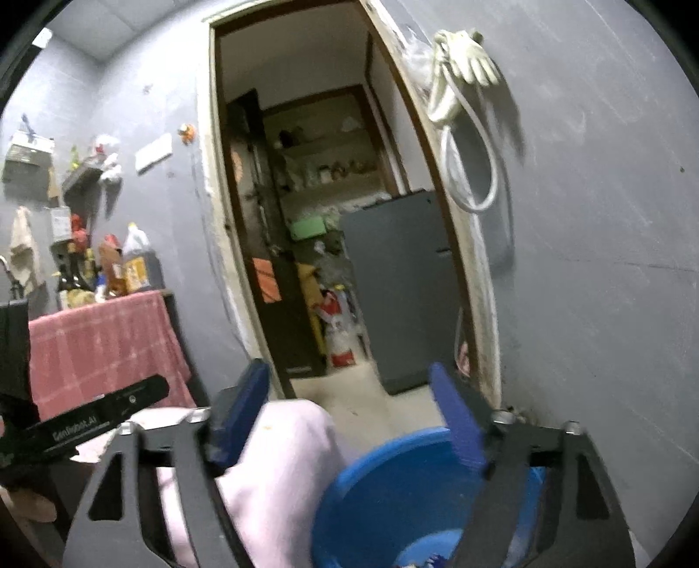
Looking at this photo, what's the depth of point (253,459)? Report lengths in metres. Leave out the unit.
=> 0.230
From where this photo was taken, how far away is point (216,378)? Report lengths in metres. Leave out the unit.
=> 0.776
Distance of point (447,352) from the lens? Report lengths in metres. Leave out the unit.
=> 1.147
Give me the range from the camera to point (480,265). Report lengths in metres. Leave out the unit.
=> 0.723
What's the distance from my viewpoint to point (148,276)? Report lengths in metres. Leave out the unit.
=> 0.668
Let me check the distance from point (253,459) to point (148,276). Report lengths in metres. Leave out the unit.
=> 0.713
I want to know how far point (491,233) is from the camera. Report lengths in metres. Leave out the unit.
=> 0.704
